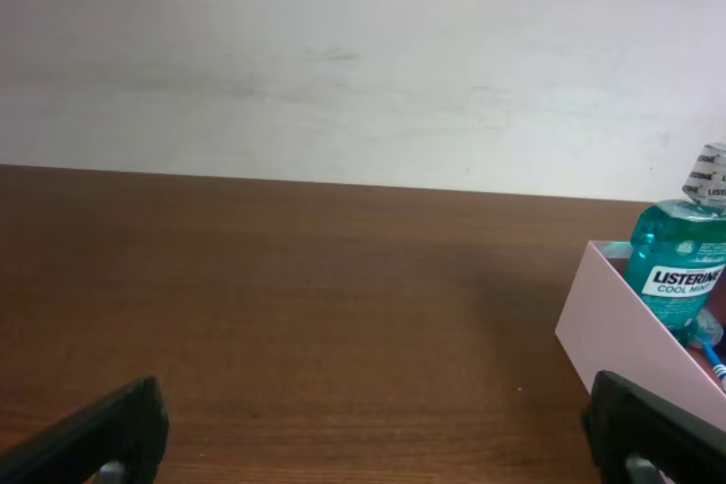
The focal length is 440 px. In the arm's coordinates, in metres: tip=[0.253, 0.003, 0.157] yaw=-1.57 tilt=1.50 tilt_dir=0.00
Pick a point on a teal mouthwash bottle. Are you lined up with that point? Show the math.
Teal mouthwash bottle: at (691, 233)
Spot straight below the gripper: below the picture
Offset right in the picture ≈ 0.203 m
Offset up in the picture ≈ 0.180 m
Picture right, in the arm's axes = (cos(yaw), sin(yaw)) = (cos(-1.57), sin(-1.57)) = (0.001, -1.000)
Picture up, in the arm's axes = (-sin(yaw), cos(yaw)) = (1.000, 0.001)
Move = offset right · picture right + offset up · picture up = 0.203 · (0.001, -1.000) + 0.180 · (1.000, 0.001) = (0.180, -0.203) m
Target = tip + move = (0.253, 0.003) + (0.180, -0.203) = (0.433, -0.200) m
Length of the move = √(0.180² + (-0.203)²) = 0.271 m
Lined up (within 0.02 m)? 0.271 ≥ 0.02, so no
